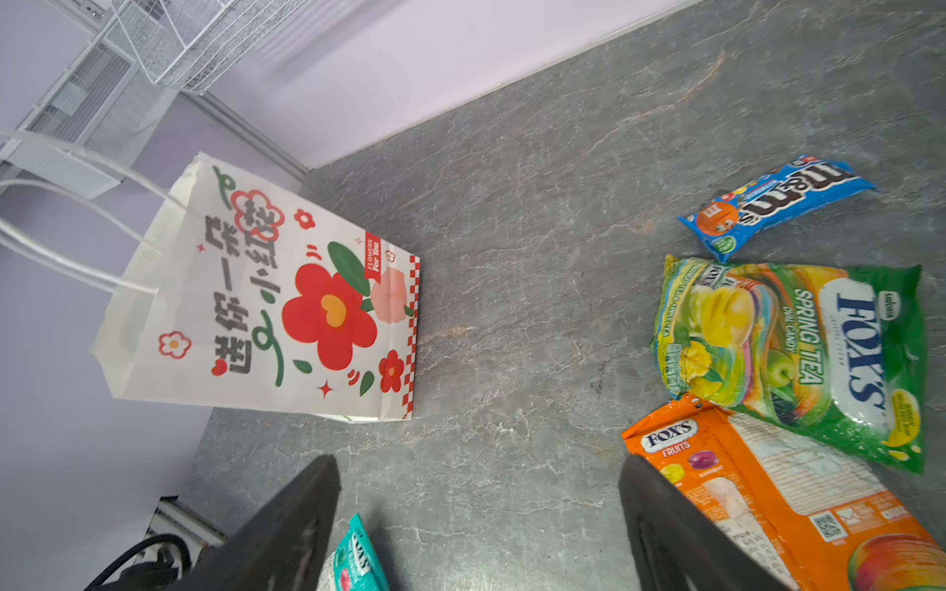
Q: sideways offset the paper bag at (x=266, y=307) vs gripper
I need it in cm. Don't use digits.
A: left eighteen centimetres
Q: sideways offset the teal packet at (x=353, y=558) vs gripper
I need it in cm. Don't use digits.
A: left thirteen centimetres
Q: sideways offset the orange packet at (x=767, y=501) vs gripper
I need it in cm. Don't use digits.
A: right eighteen centimetres
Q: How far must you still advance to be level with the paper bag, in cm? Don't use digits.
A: eighteen centimetres
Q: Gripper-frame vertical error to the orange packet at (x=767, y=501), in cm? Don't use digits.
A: down twelve centimetres
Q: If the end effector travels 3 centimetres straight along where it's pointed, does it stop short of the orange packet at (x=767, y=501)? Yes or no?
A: yes
